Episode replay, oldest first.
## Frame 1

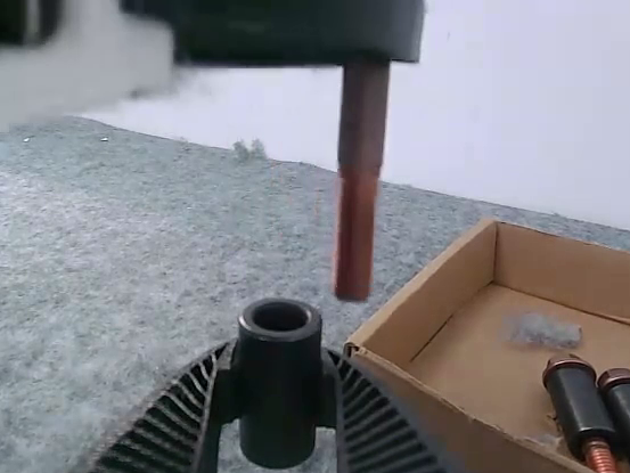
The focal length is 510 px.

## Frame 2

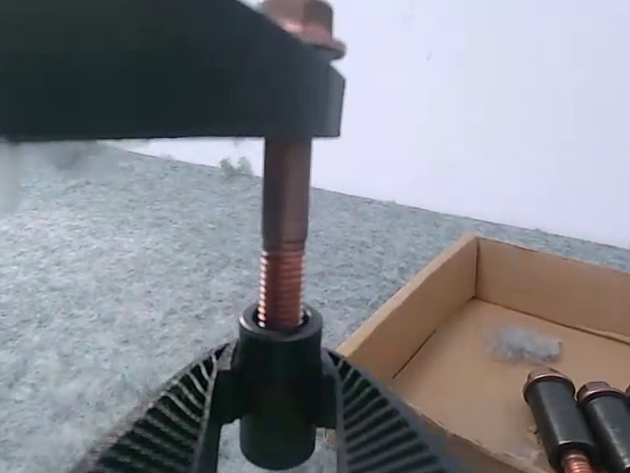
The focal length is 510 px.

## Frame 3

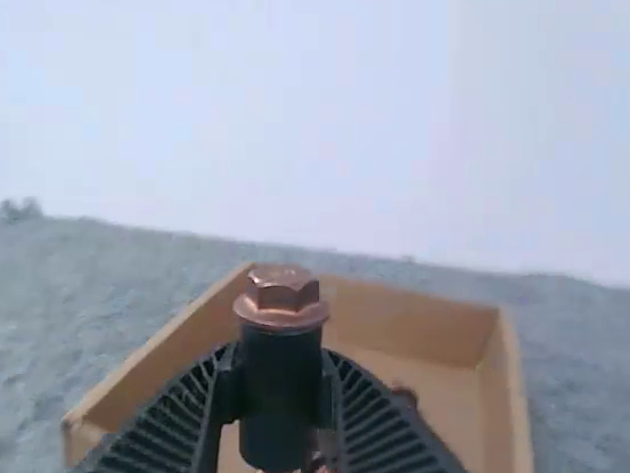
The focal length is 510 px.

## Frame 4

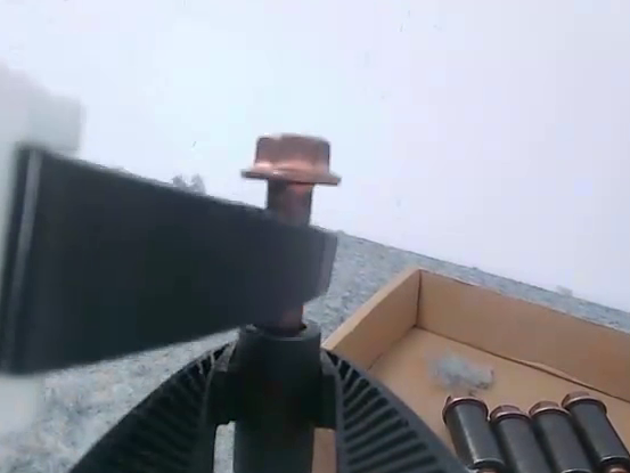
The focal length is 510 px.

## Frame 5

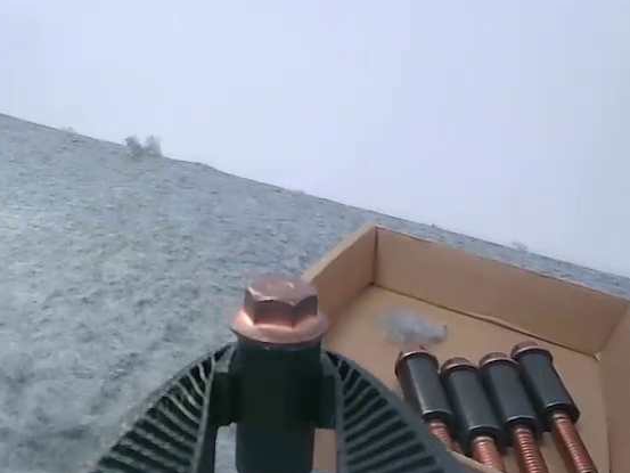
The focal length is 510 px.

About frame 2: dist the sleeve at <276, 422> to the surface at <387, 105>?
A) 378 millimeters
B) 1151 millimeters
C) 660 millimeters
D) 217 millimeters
A
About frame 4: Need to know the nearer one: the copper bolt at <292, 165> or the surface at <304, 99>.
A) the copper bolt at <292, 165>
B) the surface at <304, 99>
A
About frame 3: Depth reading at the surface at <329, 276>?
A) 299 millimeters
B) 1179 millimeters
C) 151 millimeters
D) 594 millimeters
A
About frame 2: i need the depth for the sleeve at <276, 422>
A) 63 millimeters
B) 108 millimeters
B
